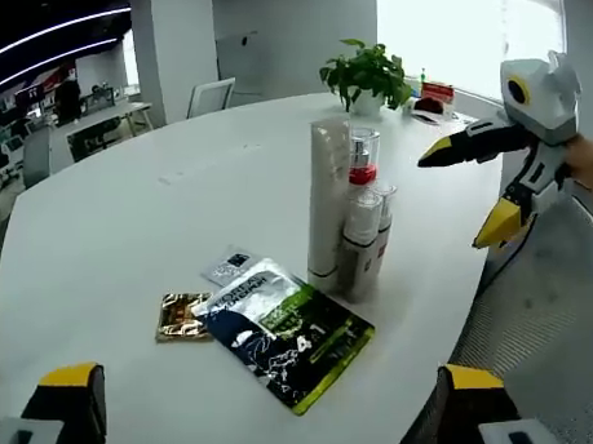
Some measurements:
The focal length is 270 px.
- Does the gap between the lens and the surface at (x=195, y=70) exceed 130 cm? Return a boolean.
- True
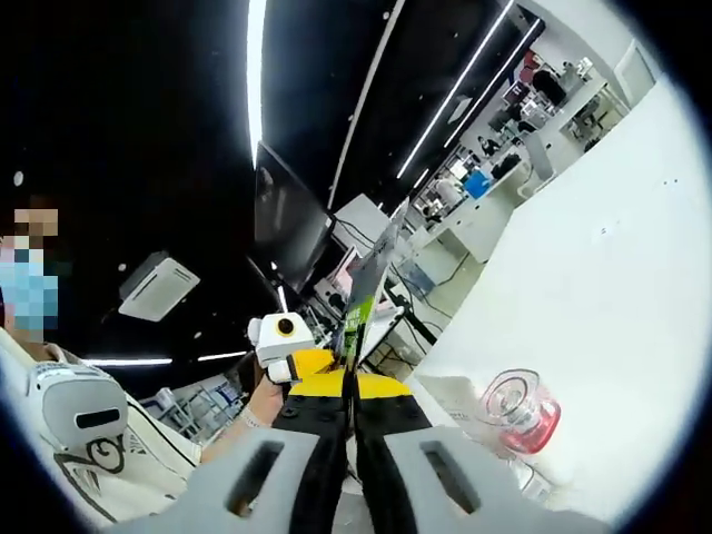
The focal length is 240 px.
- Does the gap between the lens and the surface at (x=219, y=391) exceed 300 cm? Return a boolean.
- True
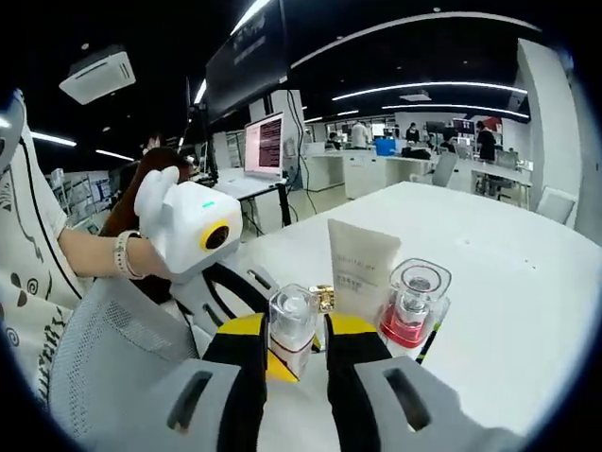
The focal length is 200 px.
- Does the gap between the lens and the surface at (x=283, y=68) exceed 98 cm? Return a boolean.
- False
